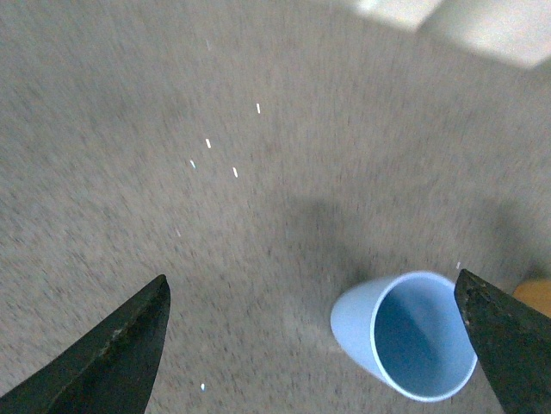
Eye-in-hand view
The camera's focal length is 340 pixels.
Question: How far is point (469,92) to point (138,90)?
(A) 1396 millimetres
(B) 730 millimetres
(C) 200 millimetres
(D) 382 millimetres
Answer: D

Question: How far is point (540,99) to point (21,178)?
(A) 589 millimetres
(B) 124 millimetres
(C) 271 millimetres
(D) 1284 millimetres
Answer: A

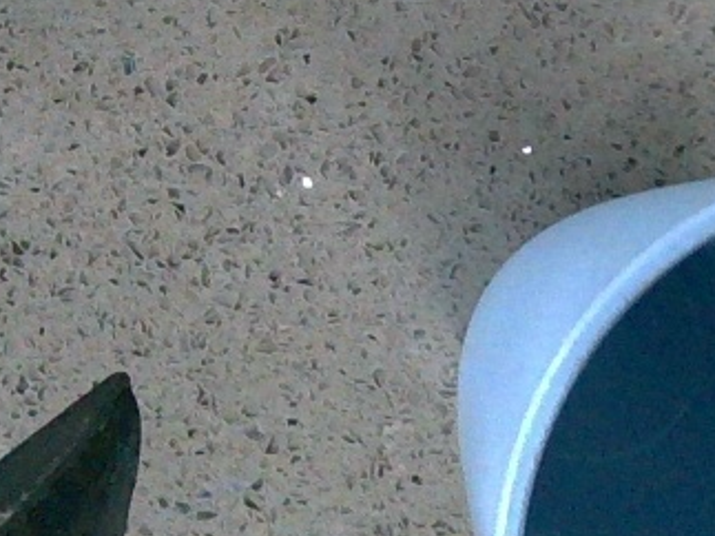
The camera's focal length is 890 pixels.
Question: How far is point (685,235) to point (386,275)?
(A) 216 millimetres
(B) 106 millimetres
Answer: B

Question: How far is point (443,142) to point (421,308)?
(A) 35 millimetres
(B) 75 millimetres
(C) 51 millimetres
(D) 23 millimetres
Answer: A

